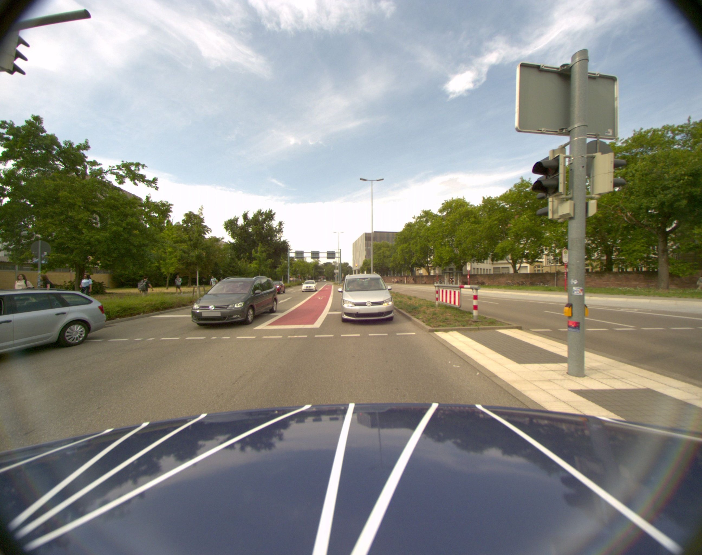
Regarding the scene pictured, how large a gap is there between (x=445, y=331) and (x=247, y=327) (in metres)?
6.41

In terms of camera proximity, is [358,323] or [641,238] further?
[641,238]

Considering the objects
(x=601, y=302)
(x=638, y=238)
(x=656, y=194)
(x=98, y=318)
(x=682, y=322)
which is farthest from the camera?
(x=638, y=238)

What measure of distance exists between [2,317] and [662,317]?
61.8ft

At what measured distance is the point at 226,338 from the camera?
7.17 meters

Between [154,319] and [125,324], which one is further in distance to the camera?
[154,319]

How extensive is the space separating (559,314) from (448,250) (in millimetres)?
38774

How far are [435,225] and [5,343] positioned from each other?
179ft

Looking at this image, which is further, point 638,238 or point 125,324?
point 638,238

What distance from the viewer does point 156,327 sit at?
9193 mm

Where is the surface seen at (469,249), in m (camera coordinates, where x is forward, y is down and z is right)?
(42.99, -5.31, 20.49)

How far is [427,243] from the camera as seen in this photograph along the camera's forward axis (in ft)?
176

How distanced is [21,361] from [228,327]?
4.19 meters

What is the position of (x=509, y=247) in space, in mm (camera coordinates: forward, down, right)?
(36490, -4820, 23261)

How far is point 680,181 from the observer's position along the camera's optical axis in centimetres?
1490

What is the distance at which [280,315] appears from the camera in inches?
456

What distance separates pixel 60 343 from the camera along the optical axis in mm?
5911

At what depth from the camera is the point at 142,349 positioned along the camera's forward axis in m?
6.31

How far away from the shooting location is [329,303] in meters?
16.3

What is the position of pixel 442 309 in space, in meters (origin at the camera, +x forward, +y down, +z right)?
(11.19, 1.31, 4.09)

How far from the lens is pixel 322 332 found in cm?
767

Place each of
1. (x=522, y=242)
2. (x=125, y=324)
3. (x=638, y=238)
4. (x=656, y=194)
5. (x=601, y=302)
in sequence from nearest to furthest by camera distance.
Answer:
(x=125, y=324), (x=601, y=302), (x=656, y=194), (x=638, y=238), (x=522, y=242)

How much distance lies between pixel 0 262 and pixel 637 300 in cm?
4731
